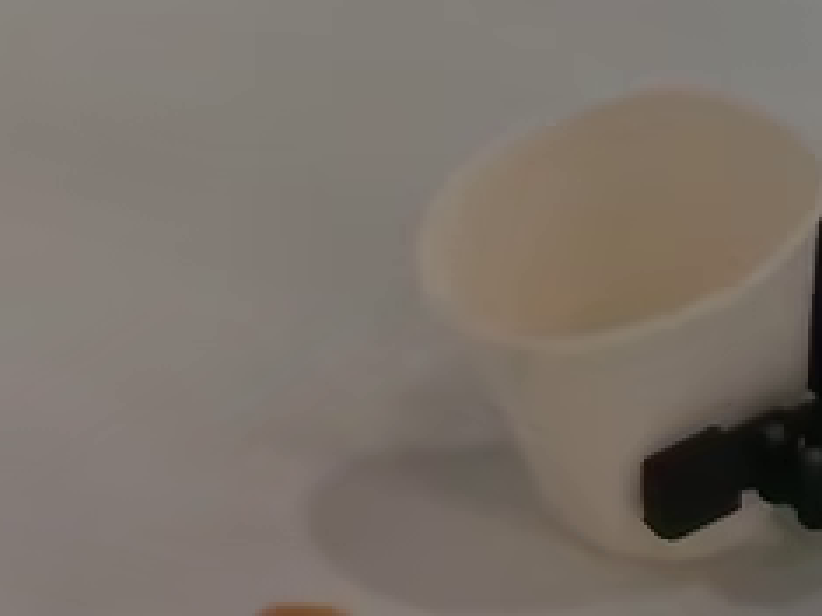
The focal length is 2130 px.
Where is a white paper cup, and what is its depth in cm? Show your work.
Location: (620, 257)
Edge pixels: (588, 541), (637, 96)
Size in the image = √((637 − 588)² + (541 − 96)²) = 448 px
Real size ≈ 9.7 cm
Distance from the camera = focal length × real size ÷ size in the image = 2130 × 9.7 ÷ 448 = 46.1 cm
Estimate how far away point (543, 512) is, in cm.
46.7
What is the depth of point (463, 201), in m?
0.455
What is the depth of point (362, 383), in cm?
51.7
